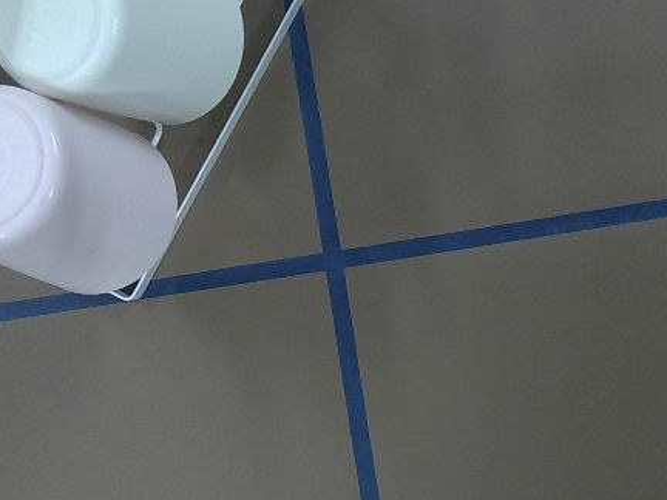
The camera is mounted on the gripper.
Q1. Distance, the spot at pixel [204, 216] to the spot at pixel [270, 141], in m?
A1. 0.056 m.

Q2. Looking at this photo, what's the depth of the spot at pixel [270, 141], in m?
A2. 0.400 m.

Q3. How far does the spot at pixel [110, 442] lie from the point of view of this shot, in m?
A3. 0.394 m.

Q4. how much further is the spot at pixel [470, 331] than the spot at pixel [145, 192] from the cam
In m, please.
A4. 0.109 m.

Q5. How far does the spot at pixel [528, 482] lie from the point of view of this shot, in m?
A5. 0.388 m.

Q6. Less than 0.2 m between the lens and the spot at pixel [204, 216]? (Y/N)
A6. N.

